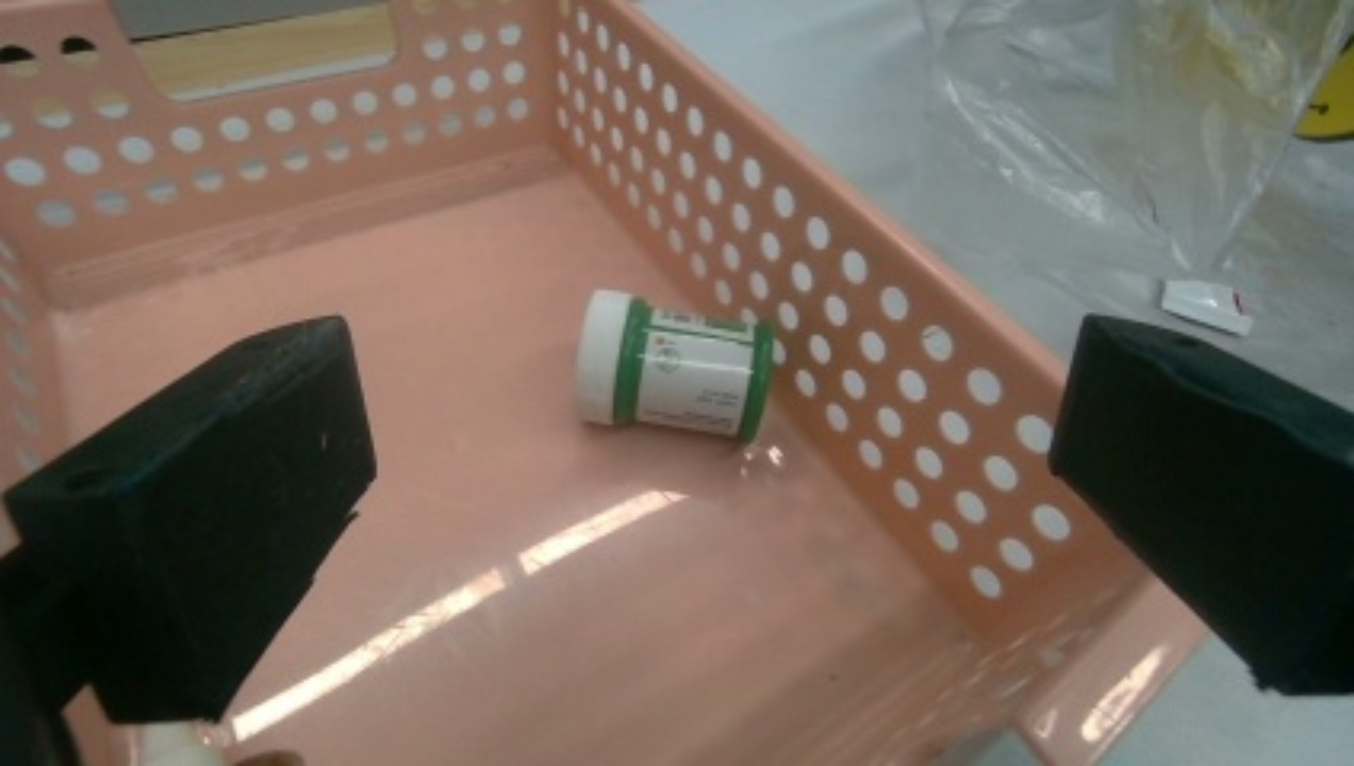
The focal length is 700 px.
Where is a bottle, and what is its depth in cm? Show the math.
Location: (675, 368)
Endpoints: (578, 352), (767, 383)
Size in the image = √((767 - 578)² + (383 - 352)²) = 192 px
Physical size ≈ 5.5 cm
Depth = focal length × physical size / size in the image = 700 × 5.5 / 192 = 20.1 cm
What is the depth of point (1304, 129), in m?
0.331
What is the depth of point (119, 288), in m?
0.238
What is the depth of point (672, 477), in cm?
21.2
